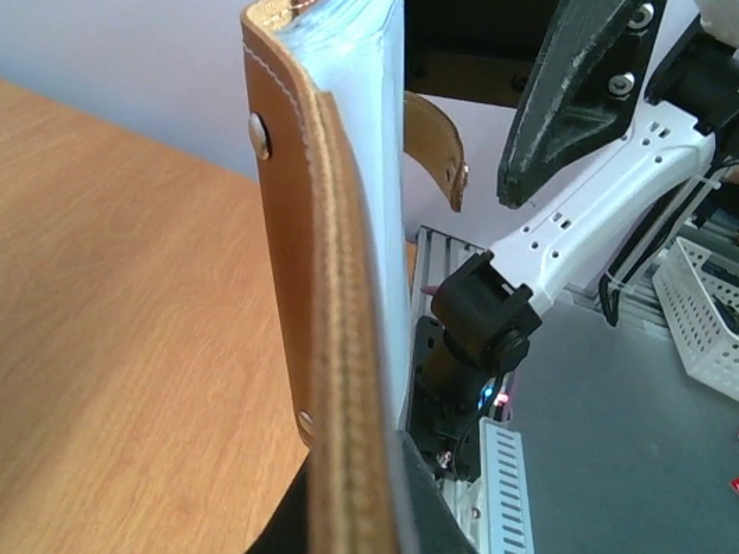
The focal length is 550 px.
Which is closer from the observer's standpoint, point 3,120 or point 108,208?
point 108,208

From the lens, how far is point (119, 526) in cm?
35.3

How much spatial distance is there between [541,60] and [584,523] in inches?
18.70

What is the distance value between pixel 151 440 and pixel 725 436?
2.144 ft

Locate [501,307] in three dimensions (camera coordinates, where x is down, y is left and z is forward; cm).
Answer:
(2.5, -10.7, 44.7)

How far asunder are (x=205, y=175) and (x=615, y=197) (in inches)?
19.73

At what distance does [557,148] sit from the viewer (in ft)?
0.480

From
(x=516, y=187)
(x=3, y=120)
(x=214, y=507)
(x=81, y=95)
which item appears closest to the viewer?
(x=516, y=187)

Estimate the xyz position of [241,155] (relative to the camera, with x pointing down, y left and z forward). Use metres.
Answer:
(-0.171, 0.179, 0.761)

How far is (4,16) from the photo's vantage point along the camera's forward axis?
69.9 cm

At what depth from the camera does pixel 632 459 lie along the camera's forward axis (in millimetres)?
575

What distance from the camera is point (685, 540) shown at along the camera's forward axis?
0.515m

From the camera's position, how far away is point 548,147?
143 millimetres

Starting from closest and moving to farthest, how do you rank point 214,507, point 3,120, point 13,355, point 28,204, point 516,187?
point 516,187 → point 214,507 → point 13,355 → point 28,204 → point 3,120

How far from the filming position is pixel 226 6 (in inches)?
25.87

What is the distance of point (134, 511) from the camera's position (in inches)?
14.30

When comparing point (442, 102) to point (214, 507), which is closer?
point (214, 507)

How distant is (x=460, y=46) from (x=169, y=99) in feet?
2.102

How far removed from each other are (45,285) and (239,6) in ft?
1.322

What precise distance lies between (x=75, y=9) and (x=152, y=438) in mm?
580

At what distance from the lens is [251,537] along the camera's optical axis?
37.9cm

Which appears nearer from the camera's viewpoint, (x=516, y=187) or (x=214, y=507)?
(x=516, y=187)

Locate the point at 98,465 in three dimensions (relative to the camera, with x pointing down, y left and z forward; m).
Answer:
(0.132, 0.190, 0.378)
